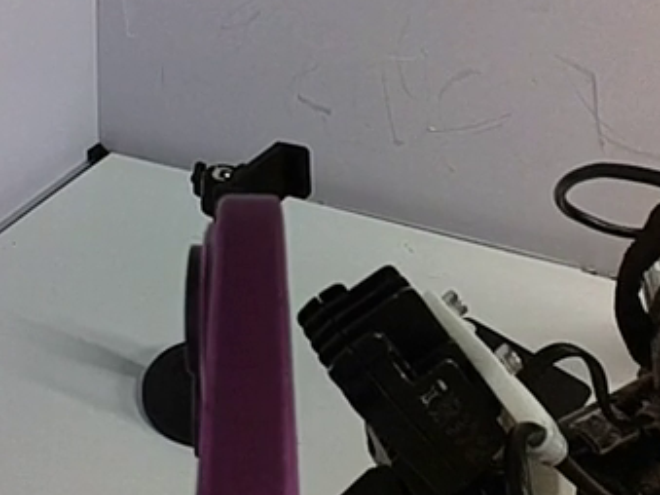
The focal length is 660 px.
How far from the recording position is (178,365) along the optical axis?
1.698 feet

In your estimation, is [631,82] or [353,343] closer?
[353,343]

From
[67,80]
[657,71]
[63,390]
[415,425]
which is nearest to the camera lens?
[415,425]

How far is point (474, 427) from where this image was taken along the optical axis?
0.450ft

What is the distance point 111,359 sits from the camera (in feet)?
1.752

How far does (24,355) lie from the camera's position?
51.8cm

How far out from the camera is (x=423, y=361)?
0.433ft

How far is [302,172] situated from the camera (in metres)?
0.415

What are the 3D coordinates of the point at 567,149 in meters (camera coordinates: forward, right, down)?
(0.736, 0.279, -0.110)

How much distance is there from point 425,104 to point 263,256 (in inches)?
27.02

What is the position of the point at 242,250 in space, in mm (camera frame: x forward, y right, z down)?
(100, -13, 0)

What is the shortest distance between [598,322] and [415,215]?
0.270 m

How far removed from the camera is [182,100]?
828 mm

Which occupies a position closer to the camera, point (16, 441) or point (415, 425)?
point (415, 425)

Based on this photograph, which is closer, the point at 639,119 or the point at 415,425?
the point at 415,425

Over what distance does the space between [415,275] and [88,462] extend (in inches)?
15.36

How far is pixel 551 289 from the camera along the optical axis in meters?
0.710

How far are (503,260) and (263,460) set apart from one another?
0.702 metres

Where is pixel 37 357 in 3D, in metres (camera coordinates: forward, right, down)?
(0.518, -0.244, 0.096)

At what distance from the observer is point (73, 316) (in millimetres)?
569

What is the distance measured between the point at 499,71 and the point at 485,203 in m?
0.165

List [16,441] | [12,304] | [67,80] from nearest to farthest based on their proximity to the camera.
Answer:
[16,441] → [12,304] → [67,80]

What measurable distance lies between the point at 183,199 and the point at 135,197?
59mm
